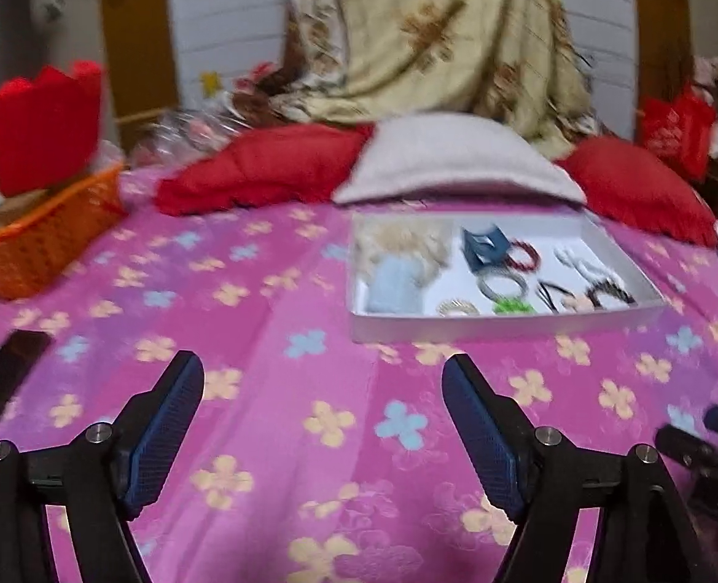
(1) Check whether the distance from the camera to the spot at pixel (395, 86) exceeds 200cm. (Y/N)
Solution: N
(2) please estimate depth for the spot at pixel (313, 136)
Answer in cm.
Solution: Its depth is about 66.0cm.
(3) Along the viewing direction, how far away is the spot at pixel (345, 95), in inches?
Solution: About 39.2in.
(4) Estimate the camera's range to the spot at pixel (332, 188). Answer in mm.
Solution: Roughly 620mm from the viewpoint.
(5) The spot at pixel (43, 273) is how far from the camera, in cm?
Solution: 39.2cm, roughly.
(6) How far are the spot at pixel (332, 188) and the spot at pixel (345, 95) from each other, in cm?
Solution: roughly 54.4cm
